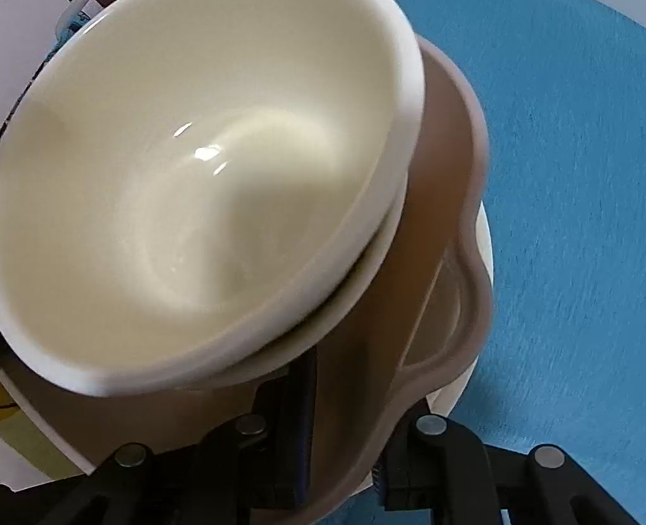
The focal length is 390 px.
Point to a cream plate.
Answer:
(483, 236)

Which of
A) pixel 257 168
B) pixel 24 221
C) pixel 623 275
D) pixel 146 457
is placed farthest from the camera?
pixel 623 275

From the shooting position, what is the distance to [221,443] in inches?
2.82

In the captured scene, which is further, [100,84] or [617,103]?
[617,103]

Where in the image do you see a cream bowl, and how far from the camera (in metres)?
[195, 197], 0.122 metres

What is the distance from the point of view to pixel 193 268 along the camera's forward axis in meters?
0.115

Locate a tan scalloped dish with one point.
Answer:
(452, 172)

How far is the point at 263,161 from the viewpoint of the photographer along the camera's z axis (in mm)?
121

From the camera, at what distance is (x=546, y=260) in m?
0.163

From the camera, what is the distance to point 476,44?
0.184 meters

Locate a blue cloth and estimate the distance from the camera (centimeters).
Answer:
(620,197), 16.2 centimeters

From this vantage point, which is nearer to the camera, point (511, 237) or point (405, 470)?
point (405, 470)

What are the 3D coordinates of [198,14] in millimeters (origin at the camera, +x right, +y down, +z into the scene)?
(-38, -74, 96)

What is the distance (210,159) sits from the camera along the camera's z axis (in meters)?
0.124

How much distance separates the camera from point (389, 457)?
0.237 feet

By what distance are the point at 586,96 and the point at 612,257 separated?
0.311 ft

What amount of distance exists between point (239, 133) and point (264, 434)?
3.68 inches

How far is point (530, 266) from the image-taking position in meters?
0.164

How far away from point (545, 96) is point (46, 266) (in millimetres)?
236

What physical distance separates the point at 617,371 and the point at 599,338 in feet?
0.073

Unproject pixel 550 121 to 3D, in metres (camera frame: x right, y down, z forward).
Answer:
(0.121, -0.075, 0.172)
